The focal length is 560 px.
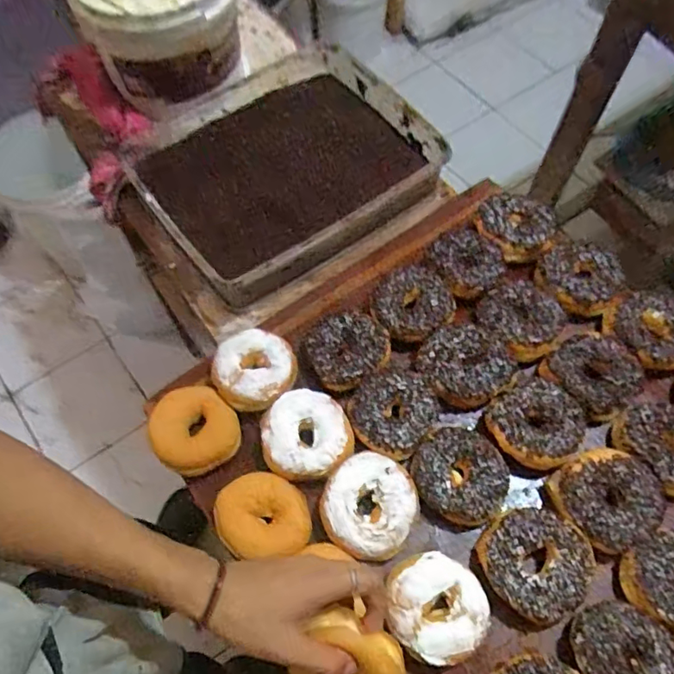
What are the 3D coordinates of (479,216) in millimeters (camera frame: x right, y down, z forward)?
(185, -150, 764)

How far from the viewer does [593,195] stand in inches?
62.90

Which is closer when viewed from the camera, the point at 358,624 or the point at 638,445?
the point at 358,624

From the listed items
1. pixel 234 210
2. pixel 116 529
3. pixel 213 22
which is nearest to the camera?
pixel 116 529

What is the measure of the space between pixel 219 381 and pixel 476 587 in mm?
347

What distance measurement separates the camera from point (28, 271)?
1825 mm

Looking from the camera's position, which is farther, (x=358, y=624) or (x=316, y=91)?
(x=316, y=91)

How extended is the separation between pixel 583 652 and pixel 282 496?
0.318 m

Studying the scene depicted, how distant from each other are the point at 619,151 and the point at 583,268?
37.83 inches

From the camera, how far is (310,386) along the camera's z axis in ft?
2.092

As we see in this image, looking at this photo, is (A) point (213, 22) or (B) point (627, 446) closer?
(B) point (627, 446)

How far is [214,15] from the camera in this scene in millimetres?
791

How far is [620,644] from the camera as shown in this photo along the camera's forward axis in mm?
493

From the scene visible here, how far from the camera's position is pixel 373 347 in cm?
65.4

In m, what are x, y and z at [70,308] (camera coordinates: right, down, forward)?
(-0.848, -0.080, 1.769)

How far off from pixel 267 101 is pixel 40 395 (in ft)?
3.946

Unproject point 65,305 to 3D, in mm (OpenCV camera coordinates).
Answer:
(-867, -88, 1779)

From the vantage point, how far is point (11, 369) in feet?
5.418

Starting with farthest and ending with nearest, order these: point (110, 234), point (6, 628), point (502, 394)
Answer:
point (110, 234) > point (502, 394) > point (6, 628)

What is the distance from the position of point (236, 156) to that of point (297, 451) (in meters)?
0.484

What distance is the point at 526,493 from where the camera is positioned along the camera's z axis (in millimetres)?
602

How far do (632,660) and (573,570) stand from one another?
0.088 metres

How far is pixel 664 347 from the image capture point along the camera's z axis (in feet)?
2.158
